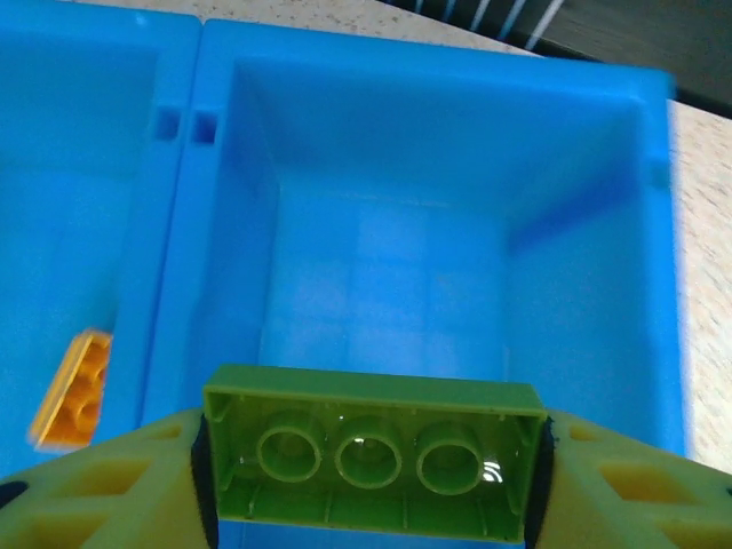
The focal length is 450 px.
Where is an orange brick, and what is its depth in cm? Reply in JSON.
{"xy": [72, 388], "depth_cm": 18.8}
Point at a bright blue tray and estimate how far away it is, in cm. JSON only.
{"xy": [458, 56], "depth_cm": 14.3}
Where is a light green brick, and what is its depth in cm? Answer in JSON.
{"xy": [373, 459], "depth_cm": 8.6}
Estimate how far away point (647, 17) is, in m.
0.24
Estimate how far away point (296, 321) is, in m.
0.23
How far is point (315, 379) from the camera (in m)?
0.08
